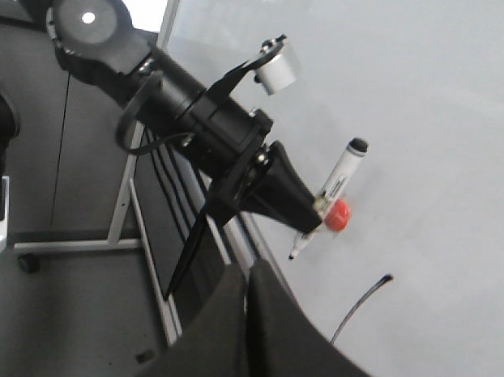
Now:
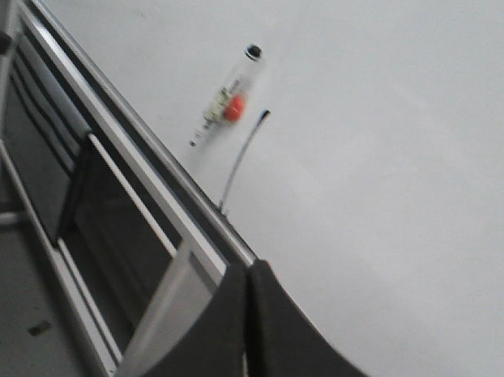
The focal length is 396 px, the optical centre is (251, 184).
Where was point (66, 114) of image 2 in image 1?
[187, 185]
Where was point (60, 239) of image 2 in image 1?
[170, 295]
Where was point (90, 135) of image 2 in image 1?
[206, 214]
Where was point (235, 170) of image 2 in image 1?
[348, 320]
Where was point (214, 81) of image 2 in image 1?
hidden
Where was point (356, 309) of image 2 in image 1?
out of view
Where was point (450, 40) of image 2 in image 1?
out of view
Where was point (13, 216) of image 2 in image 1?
[134, 242]
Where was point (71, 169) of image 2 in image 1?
[186, 237]
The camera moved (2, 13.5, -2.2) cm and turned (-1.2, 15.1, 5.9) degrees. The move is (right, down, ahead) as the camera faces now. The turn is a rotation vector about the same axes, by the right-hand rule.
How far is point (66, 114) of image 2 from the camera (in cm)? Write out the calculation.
Same point in image 1: (187, 185)
Lens distortion: small
With the camera's turn undone = (187, 185) rotated by (1.2, -15.1, -5.9) degrees = (73, 189)
Disparity in y = 189 - 114 = 75 px
Pixels from centre = 189 - 184 = 5 px
Depth = (focal length × move down - pixels from centre × move ahead) / disparity = (396 × 13.5 - 5 × (-2.2)) / 75 = (5346 - (-11)) / 75 = 5357 / 75 = 71.4 cm
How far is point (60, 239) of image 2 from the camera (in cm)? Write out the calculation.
Same point in image 1: (170, 295)
Lens distortion: small
With the camera's turn undone = (170, 295) rotated by (1.2, -15.1, -5.9) degrees = (66, 310)
Disparity in y = 310 - 239 = 71 px
Pixels from centre = 310 - 184 = 126 px
Depth = (focal length × move down - pixels from centre × move ahead) / disparity = (396 × 13.5 - 126 × (-2.2)) / 71 = (5346 - (-277.2)) / 71 = 5623.2 / 71 = 79.2 cm
